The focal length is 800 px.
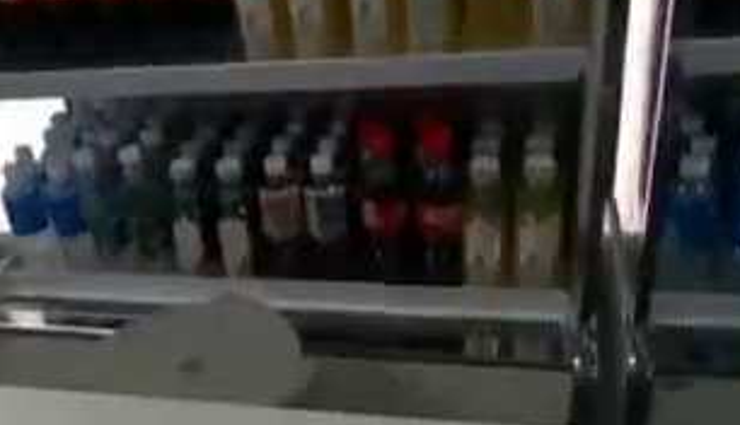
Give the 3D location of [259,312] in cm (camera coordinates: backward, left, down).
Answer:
(-94.4, 13.3, 12.0)

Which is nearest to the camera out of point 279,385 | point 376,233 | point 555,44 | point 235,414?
point 235,414

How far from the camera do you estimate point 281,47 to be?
107.2 centimetres

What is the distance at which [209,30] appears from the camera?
110.3 cm

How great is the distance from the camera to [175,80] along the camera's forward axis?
108.8 centimetres

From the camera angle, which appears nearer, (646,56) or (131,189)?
(646,56)

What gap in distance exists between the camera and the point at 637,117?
949 millimetres

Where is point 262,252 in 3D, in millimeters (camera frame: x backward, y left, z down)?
(-1192, 163, 61)

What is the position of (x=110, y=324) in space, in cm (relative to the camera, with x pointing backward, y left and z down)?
(-120.0, 40.5, 17.3)

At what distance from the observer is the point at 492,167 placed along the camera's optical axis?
42.64 inches

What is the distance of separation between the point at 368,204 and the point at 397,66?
19.4 centimetres

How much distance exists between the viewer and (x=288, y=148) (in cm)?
118.2

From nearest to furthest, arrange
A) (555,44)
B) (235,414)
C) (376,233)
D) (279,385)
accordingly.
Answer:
(235,414) < (279,385) < (555,44) < (376,233)

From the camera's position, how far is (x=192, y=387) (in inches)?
34.75

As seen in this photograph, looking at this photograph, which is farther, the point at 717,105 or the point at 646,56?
the point at 717,105

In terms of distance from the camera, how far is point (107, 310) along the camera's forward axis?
120.4 cm

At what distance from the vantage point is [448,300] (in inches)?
44.21

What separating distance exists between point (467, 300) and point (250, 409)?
2.607ft

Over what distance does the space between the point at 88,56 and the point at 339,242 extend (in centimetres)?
44.1

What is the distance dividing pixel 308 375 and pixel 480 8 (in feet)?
1.59

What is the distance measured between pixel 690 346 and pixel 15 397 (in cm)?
89.6

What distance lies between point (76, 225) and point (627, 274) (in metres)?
0.81

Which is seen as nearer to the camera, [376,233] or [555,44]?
[555,44]
